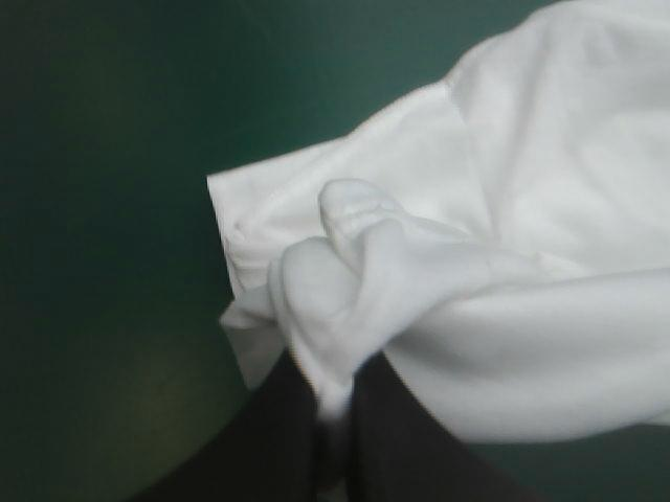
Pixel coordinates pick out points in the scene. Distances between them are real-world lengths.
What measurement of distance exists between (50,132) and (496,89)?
22.2cm

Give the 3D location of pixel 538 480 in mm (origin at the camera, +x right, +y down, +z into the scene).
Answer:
(86, 106, 217)

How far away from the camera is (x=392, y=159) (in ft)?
0.744

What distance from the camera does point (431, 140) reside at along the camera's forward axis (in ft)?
0.747

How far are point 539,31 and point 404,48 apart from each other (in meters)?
0.061

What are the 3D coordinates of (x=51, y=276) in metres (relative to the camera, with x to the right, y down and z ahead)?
(-0.139, 0.026, 0.261)

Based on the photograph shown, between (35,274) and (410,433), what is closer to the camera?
(410,433)

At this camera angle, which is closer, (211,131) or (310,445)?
(310,445)

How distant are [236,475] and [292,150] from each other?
0.663 ft

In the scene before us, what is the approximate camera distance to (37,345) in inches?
10.13

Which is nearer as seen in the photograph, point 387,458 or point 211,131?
point 387,458

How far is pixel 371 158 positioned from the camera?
228 mm

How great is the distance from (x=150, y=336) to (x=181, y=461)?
60 mm

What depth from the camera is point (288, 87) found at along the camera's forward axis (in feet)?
0.848

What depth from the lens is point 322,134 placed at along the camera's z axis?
9.97 inches

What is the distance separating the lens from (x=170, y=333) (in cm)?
25.0

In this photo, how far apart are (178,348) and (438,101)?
0.168m

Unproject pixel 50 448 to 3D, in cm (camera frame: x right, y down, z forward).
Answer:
(-13.4, 10.7, 25.0)

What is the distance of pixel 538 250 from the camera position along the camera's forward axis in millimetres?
213

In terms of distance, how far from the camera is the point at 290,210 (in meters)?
0.225

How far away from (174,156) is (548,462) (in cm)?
22.0
